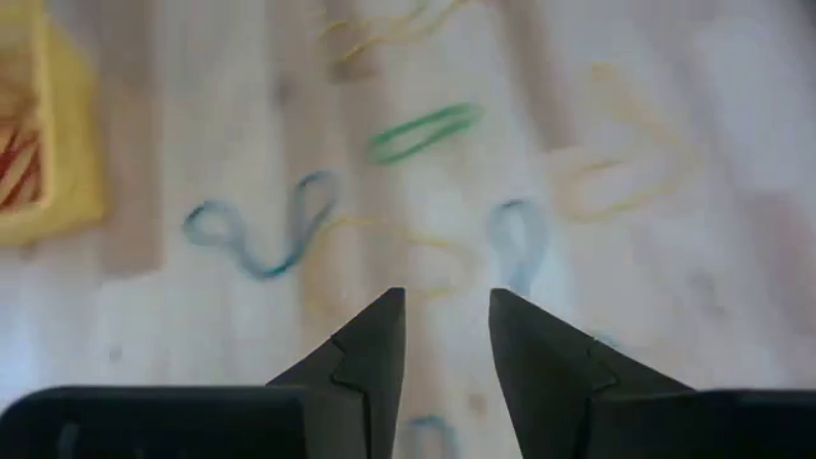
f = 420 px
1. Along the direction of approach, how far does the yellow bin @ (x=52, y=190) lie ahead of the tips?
Something like 12.9 cm.
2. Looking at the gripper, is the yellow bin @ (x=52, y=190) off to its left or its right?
Left!
